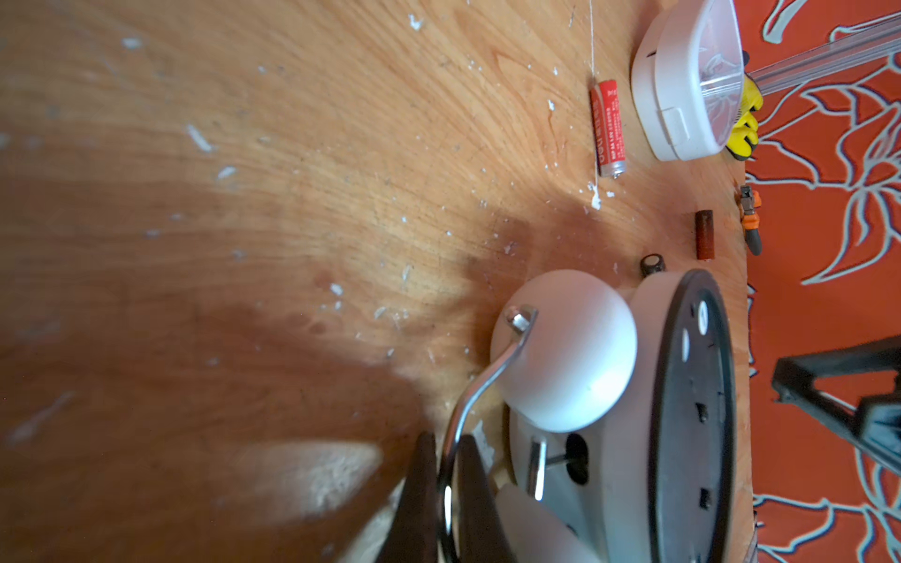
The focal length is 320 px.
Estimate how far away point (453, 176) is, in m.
0.112
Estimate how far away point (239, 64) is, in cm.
7.1
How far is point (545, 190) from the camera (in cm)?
15.0
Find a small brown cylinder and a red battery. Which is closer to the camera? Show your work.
Small brown cylinder: pixel (705, 216), depth: about 32.4 cm
Red battery: pixel (605, 98), depth: about 17.5 cm
Depths: 17.5 < 32.4
Answer: red battery
